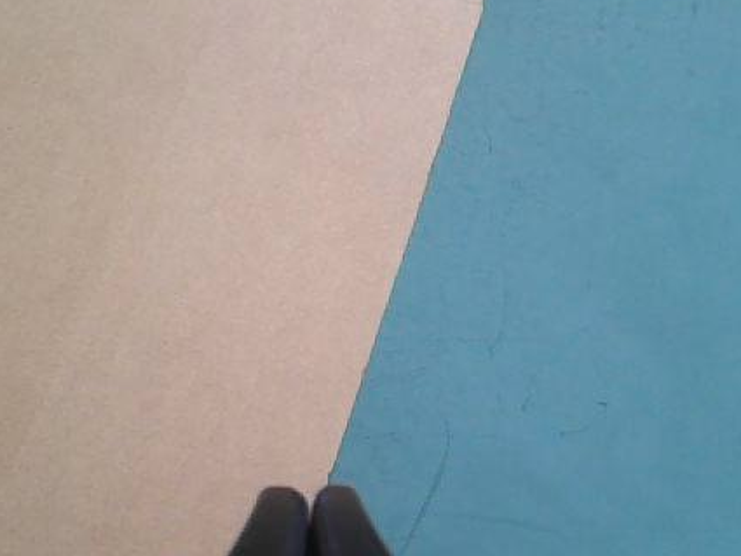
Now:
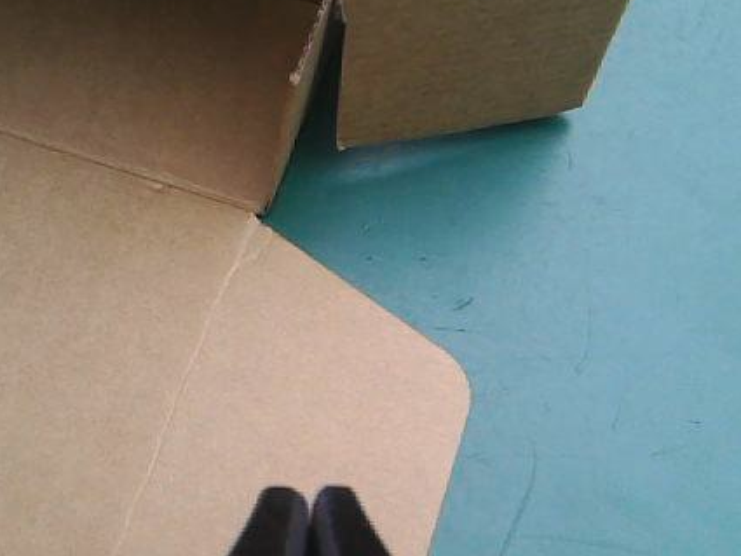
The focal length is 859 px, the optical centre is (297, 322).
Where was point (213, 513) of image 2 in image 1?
[126, 492]
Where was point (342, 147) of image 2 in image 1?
moved
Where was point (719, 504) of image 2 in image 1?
[622, 483]
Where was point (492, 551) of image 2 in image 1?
[405, 529]
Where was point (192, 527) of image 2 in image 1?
[104, 506]
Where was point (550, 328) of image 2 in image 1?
[466, 310]
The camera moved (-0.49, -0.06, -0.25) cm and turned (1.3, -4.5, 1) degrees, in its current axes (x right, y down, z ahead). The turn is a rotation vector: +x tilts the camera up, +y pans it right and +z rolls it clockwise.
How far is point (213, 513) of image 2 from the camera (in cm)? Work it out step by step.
Match in image 1: (126, 492)
Lens distortion: small
Corrected for the turn = (126, 492) rotated by (-1.3, 4.5, -1) degrees = (198, 512)
Parallax in x = 198 - 213 = -15 px
Pixels from centre = 198 - 297 = -99 px
Depth = (focal length * move right - pixels from centre * move ahead) / parallax = (859 * (-0.49) - (-99) * (-0.25)) / (-15) = (-420.91 - 24.75) / (-15) = -445.66 / (-15) = 29.7 cm
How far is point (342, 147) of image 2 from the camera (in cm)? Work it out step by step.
Match in image 1: it moved, so can't triangulate
Depth: about 32.8 cm
